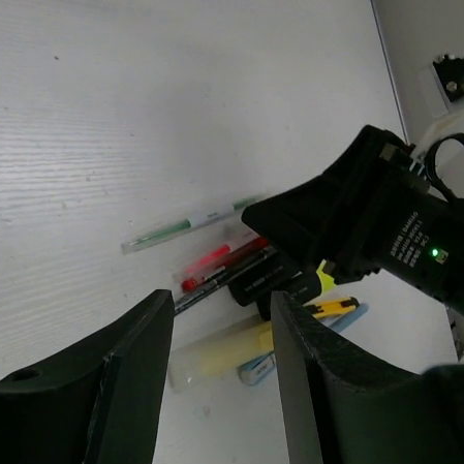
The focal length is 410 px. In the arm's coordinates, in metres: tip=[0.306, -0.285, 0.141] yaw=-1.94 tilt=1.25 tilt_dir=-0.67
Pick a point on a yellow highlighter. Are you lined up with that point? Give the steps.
Yellow highlighter: at (209, 357)
Spot straight below the gripper: (82, 321)
Gap right in the picture ~ 0.094 m
Gap up in the picture ~ -0.021 m
Picture right, in the arm's axes = (cos(yaw), sin(yaw)) = (cos(-1.94), sin(-1.94)) = (-0.361, -0.933)
Picture up, in the arm's axes = (-sin(yaw), cos(yaw)) = (0.933, -0.361)
Move = gap right * picture right + gap up * picture up = 0.094 * (-0.361, -0.933) + (-0.021) * (0.933, -0.361) = (-0.054, -0.080) m
Goal = tip + move = (0.306, -0.285) + (-0.054, -0.080) = (0.252, -0.365) m
Distance to move = sqrt((-0.054)**2 + (-0.080)**2) = 0.097 m
Lined up (within 0.02 m)? 0.097 >= 0.02, so no
